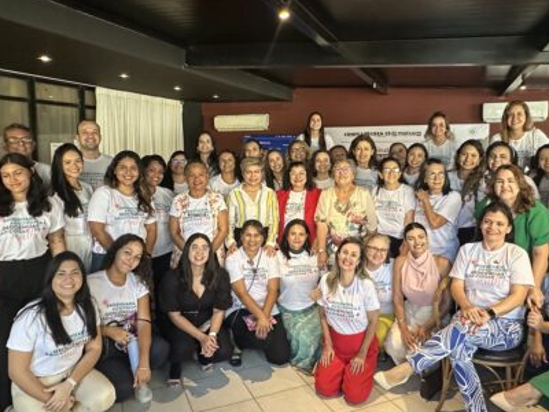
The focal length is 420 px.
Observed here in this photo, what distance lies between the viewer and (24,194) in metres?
2.65

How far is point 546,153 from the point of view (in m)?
3.33

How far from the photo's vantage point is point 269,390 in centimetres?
311

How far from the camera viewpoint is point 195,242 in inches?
125

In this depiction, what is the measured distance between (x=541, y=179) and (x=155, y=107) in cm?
665

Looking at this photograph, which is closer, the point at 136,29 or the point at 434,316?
the point at 434,316

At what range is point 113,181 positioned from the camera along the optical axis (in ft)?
10.6

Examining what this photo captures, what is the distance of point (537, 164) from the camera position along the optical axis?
340 cm

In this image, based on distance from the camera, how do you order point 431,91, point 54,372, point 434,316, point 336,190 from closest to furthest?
point 54,372 → point 434,316 → point 336,190 → point 431,91

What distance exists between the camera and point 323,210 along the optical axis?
11.7 feet

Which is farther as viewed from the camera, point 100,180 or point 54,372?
point 100,180

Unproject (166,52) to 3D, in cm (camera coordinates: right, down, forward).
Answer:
(-116, -168, 450)

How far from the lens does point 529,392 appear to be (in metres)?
2.20

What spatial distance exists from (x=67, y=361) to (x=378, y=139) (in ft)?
22.1

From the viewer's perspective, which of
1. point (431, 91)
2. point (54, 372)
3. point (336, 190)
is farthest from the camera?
point (431, 91)

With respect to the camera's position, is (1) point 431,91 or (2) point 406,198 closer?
(2) point 406,198

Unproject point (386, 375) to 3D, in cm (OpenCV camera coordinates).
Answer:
(78, 116, 289)

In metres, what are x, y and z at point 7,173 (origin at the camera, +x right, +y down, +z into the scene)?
(-1.60, -0.20, 2.58)

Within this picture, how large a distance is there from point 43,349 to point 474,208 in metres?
3.11

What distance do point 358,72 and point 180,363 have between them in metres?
4.00

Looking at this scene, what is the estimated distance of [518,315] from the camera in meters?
2.62

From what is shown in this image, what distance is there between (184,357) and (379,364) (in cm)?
155

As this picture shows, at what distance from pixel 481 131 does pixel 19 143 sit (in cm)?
716
